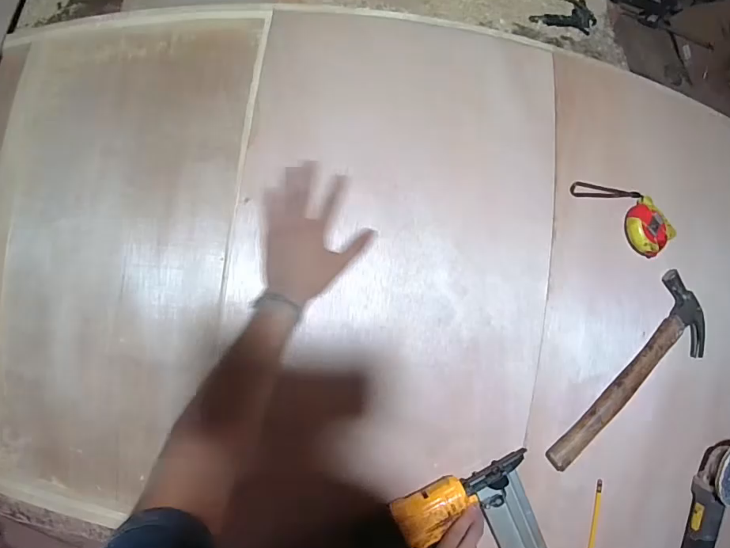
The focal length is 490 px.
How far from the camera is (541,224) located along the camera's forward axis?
633 mm

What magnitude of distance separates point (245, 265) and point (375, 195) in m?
0.186

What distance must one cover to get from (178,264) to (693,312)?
2.493 feet

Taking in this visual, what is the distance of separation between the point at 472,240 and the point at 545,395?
0.227 m

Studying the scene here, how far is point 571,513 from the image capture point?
0.607 meters

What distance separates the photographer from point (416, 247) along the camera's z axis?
0.614 m

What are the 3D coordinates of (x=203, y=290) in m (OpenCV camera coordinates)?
(-0.219, 0.020, 0.637)

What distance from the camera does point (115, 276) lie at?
63.3cm

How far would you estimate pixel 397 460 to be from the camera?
0.594 m

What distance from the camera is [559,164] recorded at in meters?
0.641

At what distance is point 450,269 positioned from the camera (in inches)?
24.31

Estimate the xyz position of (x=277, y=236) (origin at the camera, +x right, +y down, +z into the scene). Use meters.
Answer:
(-0.108, -0.047, 0.598)

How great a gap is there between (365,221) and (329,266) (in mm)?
74

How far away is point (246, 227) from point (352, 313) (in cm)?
17.3

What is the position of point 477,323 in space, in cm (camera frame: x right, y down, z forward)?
(14.5, 6.0, 61.3)

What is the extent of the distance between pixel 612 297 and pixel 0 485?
1.001 metres

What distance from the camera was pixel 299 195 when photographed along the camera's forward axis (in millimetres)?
605

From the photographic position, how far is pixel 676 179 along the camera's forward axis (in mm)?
638
